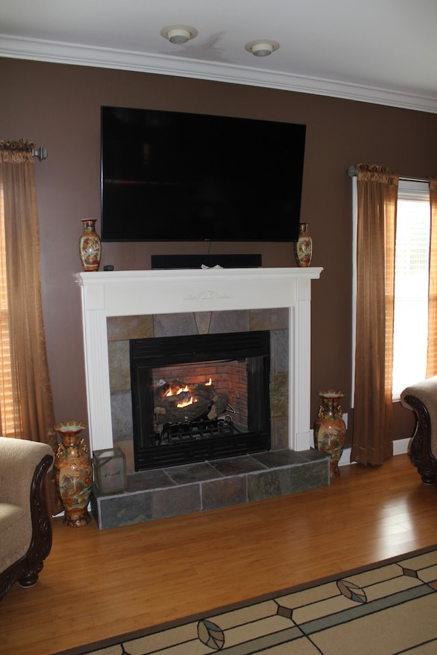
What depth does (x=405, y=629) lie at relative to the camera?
2285 millimetres

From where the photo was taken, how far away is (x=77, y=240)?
3350mm

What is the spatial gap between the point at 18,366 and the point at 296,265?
205cm

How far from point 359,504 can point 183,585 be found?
1407mm

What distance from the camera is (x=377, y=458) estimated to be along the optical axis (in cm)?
415

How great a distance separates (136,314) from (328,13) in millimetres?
2016

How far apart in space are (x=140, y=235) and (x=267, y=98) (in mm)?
1398

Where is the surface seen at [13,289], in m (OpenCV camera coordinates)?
(-1.20, -0.22, 3.12)

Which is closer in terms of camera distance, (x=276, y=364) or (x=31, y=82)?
(x=31, y=82)

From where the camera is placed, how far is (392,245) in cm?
415

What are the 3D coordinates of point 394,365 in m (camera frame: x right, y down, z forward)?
(1.47, 0.32, 4.45)

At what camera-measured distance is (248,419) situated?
3.93 metres

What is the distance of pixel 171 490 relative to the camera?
3.31 metres

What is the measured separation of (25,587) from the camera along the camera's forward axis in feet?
8.68

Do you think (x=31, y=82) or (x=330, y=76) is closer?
(x=31, y=82)

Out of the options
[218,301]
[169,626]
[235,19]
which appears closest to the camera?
[169,626]

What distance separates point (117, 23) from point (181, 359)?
202cm

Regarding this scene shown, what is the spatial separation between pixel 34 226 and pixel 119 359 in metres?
0.96

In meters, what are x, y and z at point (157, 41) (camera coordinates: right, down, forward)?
(-0.36, -1.69, 3.15)

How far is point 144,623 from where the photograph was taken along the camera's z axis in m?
2.34

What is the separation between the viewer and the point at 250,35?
3086mm

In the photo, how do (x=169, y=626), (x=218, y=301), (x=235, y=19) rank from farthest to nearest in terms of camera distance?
(x=218, y=301) → (x=235, y=19) → (x=169, y=626)

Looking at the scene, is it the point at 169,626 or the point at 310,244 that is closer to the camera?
the point at 169,626
